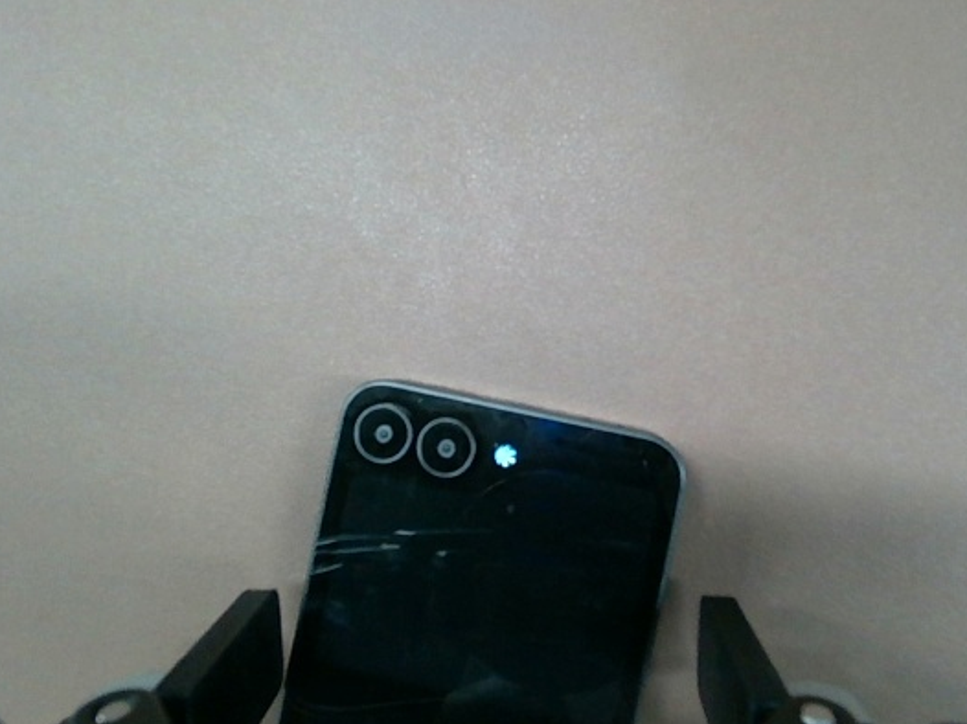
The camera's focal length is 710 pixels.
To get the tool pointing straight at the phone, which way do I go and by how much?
left by 0.1 cm, up by 1.2 cm
